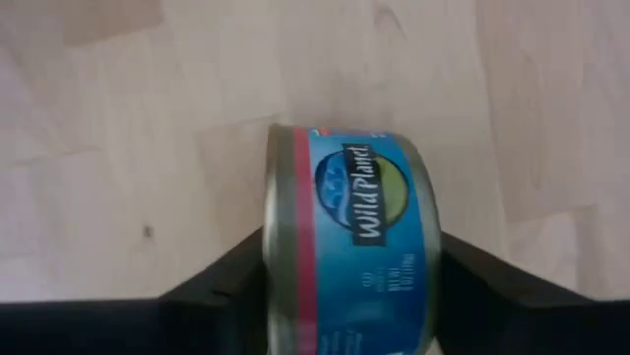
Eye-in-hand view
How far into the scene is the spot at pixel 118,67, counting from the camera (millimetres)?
146 millimetres
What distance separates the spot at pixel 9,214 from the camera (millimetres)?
153 millimetres
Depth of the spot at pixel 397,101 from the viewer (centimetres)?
15.1 centimetres
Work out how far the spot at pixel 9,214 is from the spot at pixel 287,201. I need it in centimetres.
16.1 centimetres
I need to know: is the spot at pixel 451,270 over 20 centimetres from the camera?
no
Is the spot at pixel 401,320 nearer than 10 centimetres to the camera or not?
yes
